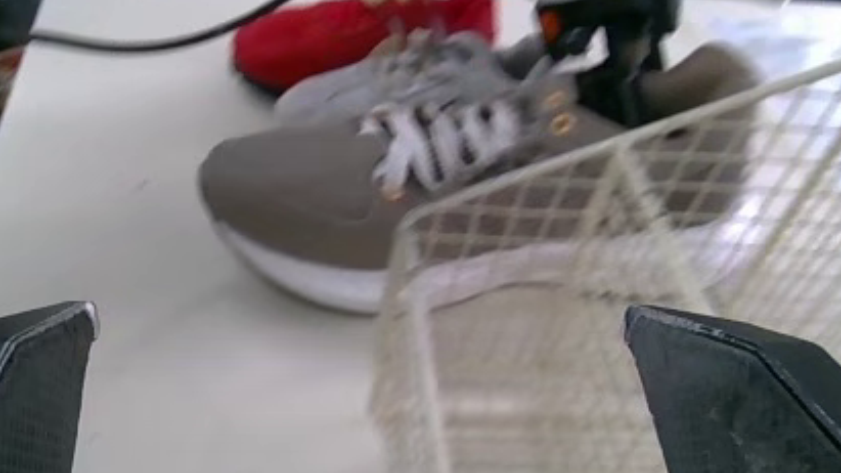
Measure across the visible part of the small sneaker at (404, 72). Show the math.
Actual size ≈ 13.1 cm
Opposite edges: (292, 89), (543, 53)
Size in pixels = √((543 - 292)² + (89 - 53)²) = 254 px
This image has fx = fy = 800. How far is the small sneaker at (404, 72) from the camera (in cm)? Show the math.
Depth = focal length · actual size / size in pixels = 800 · 13.1 / 254 = 41.3 cm
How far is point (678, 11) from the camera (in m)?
0.330
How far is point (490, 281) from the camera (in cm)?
32.1
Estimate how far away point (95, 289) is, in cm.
35.7
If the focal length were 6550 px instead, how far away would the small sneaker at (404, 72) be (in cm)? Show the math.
Depth = focal length · actual size / size in pixels = 6550 · 13.1 / 254 = 337.8 cm
